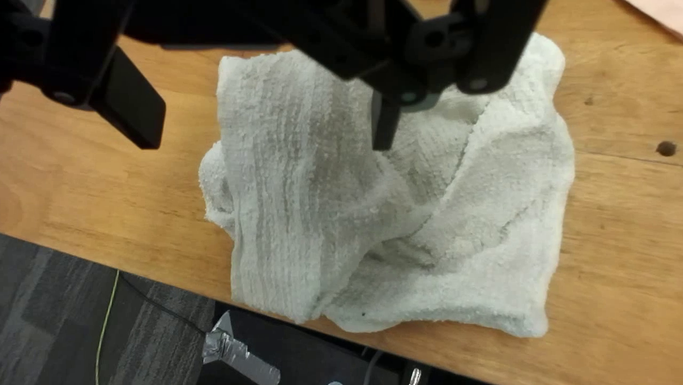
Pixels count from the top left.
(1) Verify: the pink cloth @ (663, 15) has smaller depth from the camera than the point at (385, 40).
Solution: no
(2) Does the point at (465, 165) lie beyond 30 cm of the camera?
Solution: no
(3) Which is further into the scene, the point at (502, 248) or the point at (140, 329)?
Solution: the point at (140, 329)
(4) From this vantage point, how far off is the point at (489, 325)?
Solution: ~20.6 cm
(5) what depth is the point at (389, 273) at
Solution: ~21.3 cm
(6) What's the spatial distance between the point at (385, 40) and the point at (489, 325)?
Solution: ~16.9 cm
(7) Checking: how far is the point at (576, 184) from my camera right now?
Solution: ~23.0 cm
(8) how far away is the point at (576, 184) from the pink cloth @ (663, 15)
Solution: ~11.8 cm
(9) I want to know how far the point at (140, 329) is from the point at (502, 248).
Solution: ~123.8 cm
